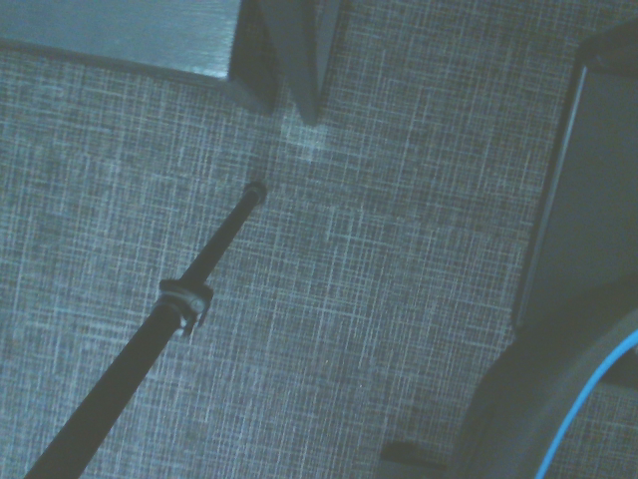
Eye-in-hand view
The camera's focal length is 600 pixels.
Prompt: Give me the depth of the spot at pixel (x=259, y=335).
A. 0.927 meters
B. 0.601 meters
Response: A

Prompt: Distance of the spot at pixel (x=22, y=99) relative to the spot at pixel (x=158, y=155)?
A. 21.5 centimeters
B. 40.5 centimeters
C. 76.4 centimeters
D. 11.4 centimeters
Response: A

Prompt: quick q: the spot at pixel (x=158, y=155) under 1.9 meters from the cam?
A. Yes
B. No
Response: A

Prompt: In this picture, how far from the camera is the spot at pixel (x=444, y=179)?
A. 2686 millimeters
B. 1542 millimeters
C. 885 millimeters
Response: C

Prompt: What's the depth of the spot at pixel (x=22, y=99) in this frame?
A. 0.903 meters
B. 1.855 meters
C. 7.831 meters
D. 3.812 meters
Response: A

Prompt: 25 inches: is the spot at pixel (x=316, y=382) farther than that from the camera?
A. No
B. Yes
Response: B

